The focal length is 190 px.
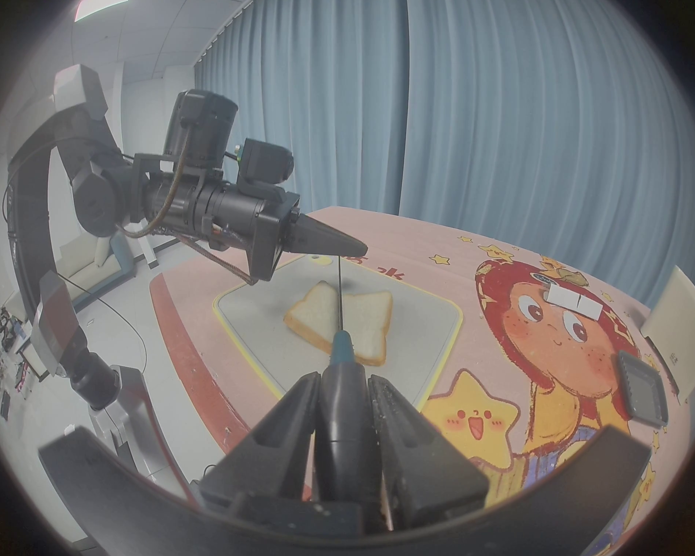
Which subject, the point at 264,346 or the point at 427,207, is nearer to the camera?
the point at 264,346

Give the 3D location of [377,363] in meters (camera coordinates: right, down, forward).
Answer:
(0.024, 0.071, 0.149)

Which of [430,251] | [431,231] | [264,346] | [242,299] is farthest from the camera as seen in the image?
[431,231]

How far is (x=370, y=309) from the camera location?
19.3cm

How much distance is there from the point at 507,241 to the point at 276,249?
1062 mm

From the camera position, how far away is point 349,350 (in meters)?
0.094

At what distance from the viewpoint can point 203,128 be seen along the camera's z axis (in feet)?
0.327

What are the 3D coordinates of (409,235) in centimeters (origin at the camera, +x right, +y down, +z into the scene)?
(13.8, -9.5, 41.2)

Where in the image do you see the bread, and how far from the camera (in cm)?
(360,324), 17.7 cm

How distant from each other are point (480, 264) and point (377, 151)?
2.949 feet

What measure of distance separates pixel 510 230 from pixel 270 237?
3.473ft

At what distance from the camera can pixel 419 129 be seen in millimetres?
736

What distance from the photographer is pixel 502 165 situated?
2.060ft

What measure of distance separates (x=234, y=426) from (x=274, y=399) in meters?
0.038

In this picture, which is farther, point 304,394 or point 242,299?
point 242,299

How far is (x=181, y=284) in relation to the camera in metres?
0.256

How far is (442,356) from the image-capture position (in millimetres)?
157

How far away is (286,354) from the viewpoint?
0.161m
